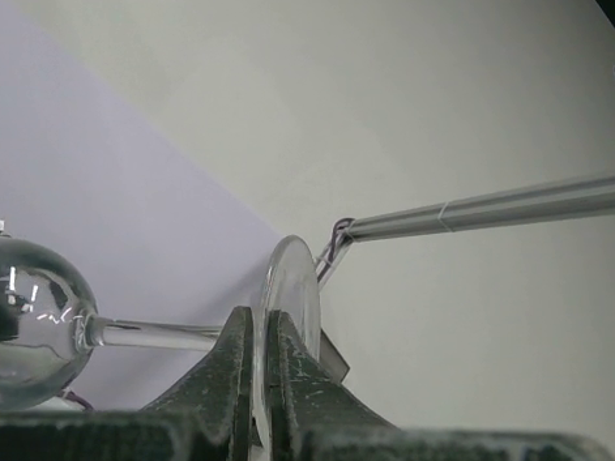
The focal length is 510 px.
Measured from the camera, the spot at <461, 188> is 118 centimetres away.
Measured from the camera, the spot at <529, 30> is 137 centimetres away.
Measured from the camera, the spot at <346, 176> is 105 centimetres away.
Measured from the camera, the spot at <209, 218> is 90 centimetres away.
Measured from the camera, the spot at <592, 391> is 125 centimetres away.
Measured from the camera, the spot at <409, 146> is 113 centimetres away.
